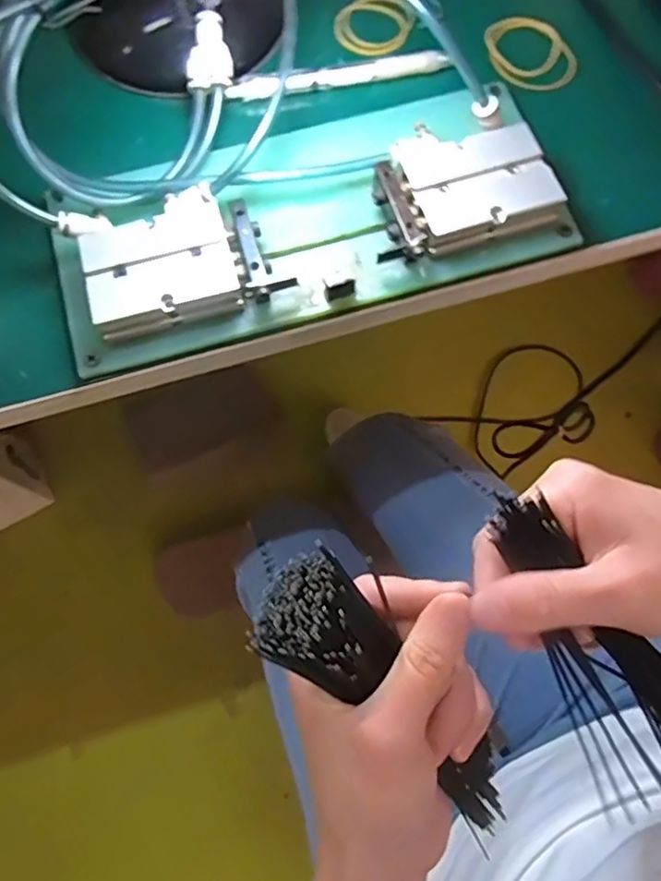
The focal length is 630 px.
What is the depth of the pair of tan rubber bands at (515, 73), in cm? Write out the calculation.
Edges: (488, 55), (575, 55)
Real size across the view ~ 5.6 cm
Size in the image = 575 - 488 = 87 px
Depth = focal length * real size / size in the image = 630 * 5.6 / 87 = 40.6 cm
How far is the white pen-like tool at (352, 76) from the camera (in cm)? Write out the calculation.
Edges: (225, 92), (449, 59)
Real size across the view ~ 14.0 cm
Size in the image = sqrt((449 - 225)**2 + (92 - 59)**2) = 226 px
Depth = focal length * real size / size in the image = 630 * 14.0 / 226 = 39.0 cm
